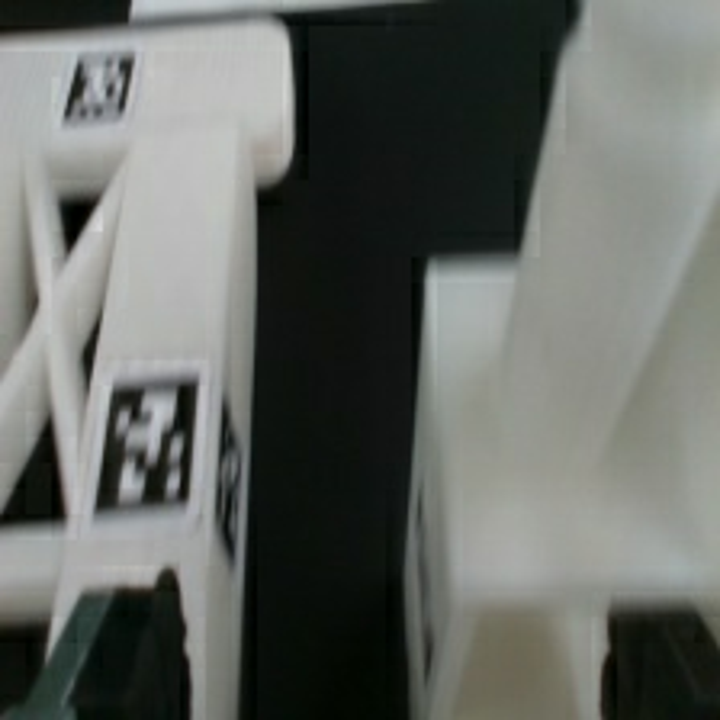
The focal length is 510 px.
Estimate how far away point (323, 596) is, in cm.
13.0
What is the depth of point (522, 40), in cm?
20.9
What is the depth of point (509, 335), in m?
0.07
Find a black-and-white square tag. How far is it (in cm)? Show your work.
Location: (152, 425)
Edges: (104, 442), (194, 448)
Apparent size = √((194 − 104)² + (448 − 442)²) = 90 px
True size ≈ 2.0 cm
Distance from the camera = focal length × true size ÷ apparent size = 510 × 2.0 ÷ 90 = 11.3 cm
